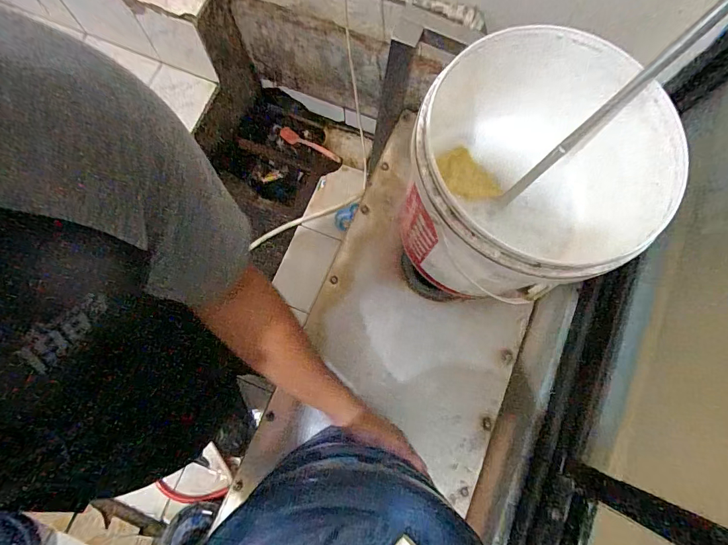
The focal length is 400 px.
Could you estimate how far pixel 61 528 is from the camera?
1.16 m

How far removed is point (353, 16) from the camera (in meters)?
1.07

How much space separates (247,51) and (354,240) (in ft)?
3.14

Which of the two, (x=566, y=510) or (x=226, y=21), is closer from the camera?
(x=566, y=510)

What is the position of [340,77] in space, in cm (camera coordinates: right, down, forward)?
(-7.5, -62.3, 127.1)

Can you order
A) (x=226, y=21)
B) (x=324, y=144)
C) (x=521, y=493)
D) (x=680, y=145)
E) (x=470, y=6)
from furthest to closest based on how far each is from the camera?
1. (x=324, y=144)
2. (x=226, y=21)
3. (x=470, y=6)
4. (x=521, y=493)
5. (x=680, y=145)

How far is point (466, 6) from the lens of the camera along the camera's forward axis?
0.92 metres

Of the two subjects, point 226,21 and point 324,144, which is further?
point 324,144

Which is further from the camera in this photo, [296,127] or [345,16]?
[296,127]

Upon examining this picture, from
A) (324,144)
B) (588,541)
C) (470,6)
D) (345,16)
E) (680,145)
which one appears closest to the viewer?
(680,145)

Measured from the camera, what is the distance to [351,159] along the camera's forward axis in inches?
59.41

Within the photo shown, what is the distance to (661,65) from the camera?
0.46m

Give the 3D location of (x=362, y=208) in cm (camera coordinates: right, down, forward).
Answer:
(-0.3, -12.2, 75.3)

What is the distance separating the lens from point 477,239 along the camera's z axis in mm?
432

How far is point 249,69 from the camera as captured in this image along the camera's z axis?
4.545ft

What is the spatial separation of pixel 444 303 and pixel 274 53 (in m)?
1.04

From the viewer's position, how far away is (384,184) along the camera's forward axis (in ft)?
2.48

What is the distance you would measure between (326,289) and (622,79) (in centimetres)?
52.2

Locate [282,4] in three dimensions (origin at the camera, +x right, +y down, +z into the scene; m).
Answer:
(-0.225, -0.742, 1.105)

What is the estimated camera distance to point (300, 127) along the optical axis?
62.06 inches

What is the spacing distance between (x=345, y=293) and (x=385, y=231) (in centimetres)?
13.8

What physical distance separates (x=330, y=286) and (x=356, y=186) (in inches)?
33.52

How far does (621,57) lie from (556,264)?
0.28 meters
